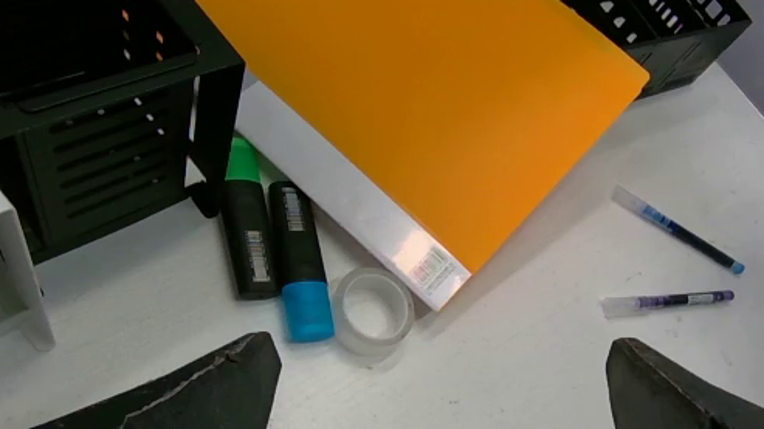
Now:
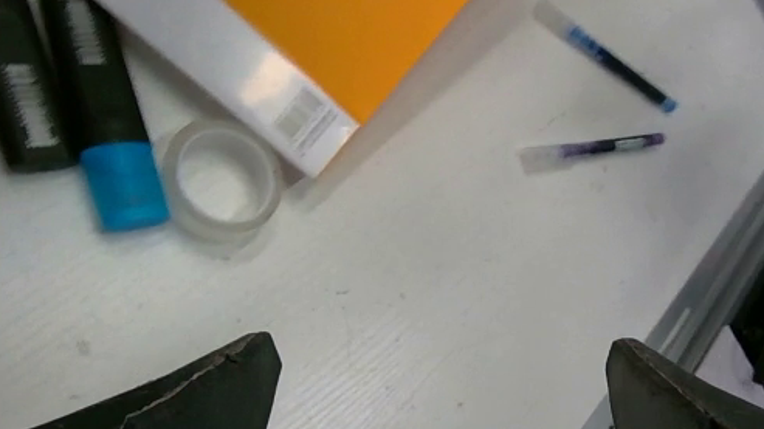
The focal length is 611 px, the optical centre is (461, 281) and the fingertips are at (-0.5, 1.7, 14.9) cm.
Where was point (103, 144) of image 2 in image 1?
[296, 282]
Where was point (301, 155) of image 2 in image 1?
[428, 294]
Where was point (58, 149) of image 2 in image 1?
[269, 284]
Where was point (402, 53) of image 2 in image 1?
[504, 223]
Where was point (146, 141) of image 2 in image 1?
[324, 281]
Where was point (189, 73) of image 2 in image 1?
[355, 236]
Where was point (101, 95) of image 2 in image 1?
[299, 250]
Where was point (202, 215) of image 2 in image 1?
[357, 332]
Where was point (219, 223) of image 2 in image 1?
[368, 339]
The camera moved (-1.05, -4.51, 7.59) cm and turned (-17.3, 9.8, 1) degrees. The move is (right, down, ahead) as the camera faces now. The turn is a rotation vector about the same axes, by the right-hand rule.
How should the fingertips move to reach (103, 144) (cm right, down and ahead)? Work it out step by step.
In image 1: (296, 282)
Lens distortion: too large to triangulate
Depth by eye ≈ 23.9 cm
Right of the camera ≈ -14.2 cm
Down from the camera ≈ -5.4 cm
From the fingertips = (right, down, depth) - fingertips = (-14.2, -5.4, 23.9) - (-0.5, 1.7, 14.9) = (-13.7, -7.1, 9.0) cm
Is that point where the fingertips would close? no
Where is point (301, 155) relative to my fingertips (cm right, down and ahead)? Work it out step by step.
In image 1: (428, 294)
Lens distortion: small
Without the rotation = (428, 294) rotated by (17.3, -9.8, -1) degrees = (315, 104)
Shift in y = 104 - 155 = -51 px
Pixels from centre = 104 - 281 = -177 px
Depth = (focal length · move down - pixels from centre · move ahead) / shift = (611 · (-4.51) - (-177) · 7.59) / (-51) = (-2755.61 - (-1343.43)) / (-51) = -1412.18 / (-51) = 27.7 cm
Right of the camera = (x - centre x) · depth / focal length = (301 - 461) · 27.7 / 611 = -7.3 cm
Down from the camera = (y - centre y) · depth / focal length = (155 - 281) · 27.7 / 611 = -5.7 cm
From the fingertips = (right, down, depth) - fingertips = (-7.3, -5.7, 27.7) - (-0.5, 1.7, 14.9) = (-6.8, -7.4, 12.8) cm
Is that point where the fingertips would close? no
